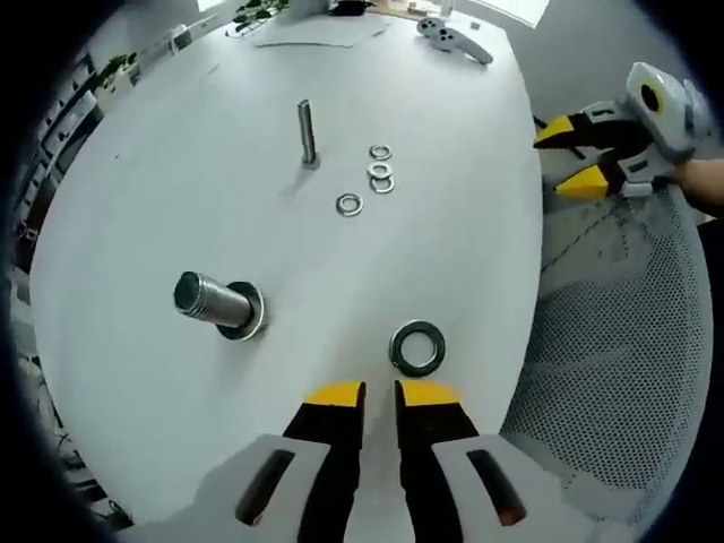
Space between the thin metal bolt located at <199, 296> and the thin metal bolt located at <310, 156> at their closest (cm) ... 11.4
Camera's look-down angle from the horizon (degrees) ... 73
